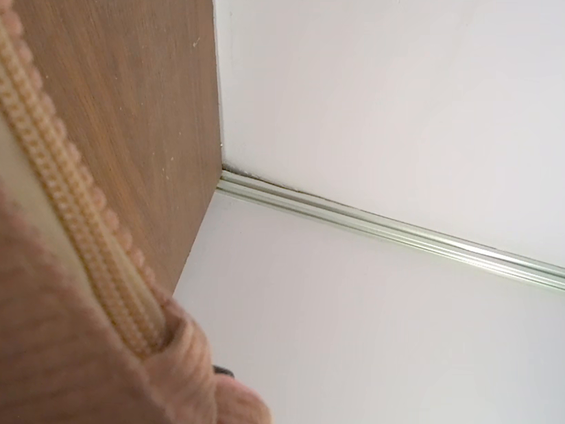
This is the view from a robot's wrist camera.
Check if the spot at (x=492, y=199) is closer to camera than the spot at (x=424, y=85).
No
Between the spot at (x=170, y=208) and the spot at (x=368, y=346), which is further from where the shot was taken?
The spot at (x=368, y=346)
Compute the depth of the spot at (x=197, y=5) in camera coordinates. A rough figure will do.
523 millimetres
